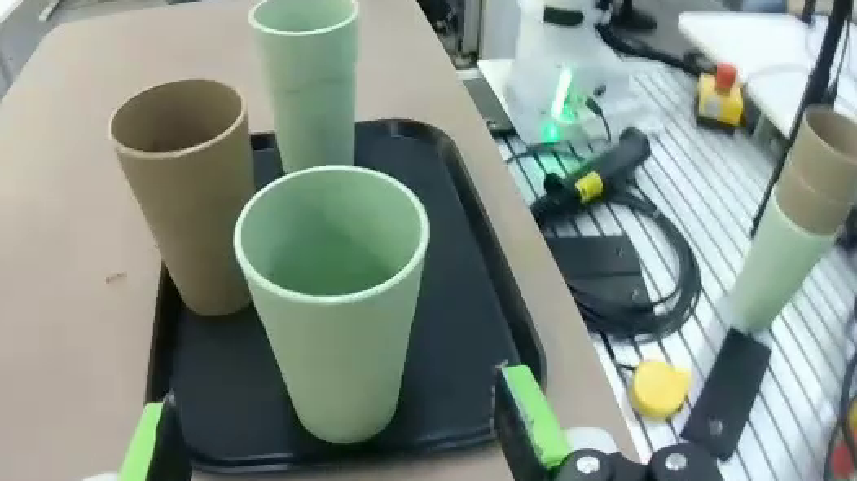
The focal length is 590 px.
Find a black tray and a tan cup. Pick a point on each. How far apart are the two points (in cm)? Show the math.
Black tray: pixel (473, 328), depth: about 40.4 cm
Tan cup: pixel (165, 129), depth: about 38.1 cm
Offset in the image plane: about 25.3 cm
Depth offset = 40.4 - 38.1 = 2.3 cm
Total distance = sqrt(offset in the image plane^2 + depth offset^2) = sqrt(25.3^2 + 2.3^2) = 25.4 cm
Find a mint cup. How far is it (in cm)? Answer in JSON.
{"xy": [331, 238], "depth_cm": 32.0}
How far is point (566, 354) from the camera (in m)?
0.380
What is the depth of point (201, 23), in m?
0.835
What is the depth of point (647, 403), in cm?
46.9
